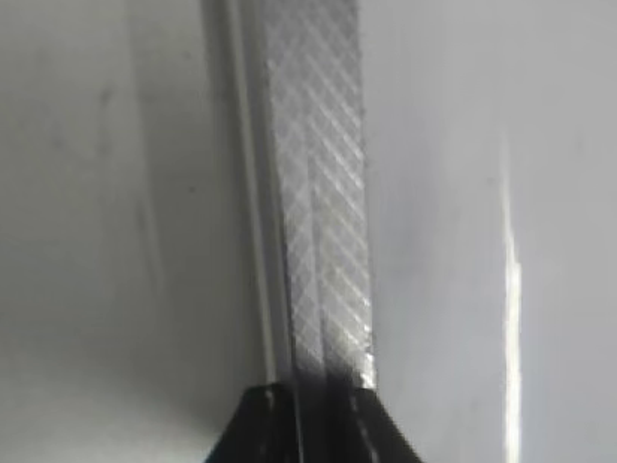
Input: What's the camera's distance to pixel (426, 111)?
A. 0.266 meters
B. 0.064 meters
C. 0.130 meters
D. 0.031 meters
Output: C.
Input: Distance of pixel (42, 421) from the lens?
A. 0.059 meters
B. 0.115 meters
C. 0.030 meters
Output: B.
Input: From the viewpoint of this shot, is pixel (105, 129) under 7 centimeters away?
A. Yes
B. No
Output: B.
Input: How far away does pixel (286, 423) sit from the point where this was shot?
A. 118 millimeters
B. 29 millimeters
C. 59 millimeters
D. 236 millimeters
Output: A.
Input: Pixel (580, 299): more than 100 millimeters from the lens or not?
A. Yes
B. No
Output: A.
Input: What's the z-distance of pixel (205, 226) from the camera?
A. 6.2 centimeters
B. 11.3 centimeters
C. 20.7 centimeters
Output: B.
